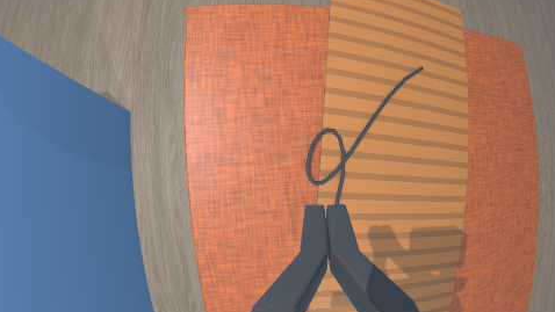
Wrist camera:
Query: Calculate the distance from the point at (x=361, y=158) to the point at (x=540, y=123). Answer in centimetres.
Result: 163.6 cm
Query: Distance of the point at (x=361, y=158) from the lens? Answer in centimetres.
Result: 34.2 cm
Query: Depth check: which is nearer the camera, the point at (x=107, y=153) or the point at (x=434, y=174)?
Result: the point at (x=434, y=174)
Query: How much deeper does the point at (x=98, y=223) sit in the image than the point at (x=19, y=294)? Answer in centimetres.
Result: 33.4 cm
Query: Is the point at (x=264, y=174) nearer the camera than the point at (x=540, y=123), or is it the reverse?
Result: the point at (x=264, y=174)
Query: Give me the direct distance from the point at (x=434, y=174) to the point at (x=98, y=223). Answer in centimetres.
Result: 71.9 cm
